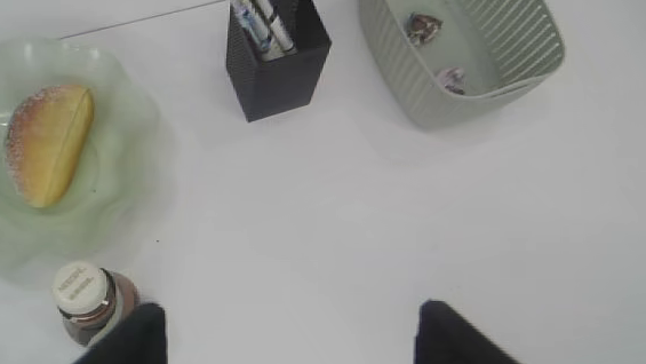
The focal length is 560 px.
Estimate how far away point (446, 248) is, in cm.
56.2
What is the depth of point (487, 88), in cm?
63.1
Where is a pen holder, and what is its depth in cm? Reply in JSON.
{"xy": [271, 87], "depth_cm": 52.7}
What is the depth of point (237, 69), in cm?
54.9
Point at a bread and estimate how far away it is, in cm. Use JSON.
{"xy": [49, 124], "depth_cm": 48.8}
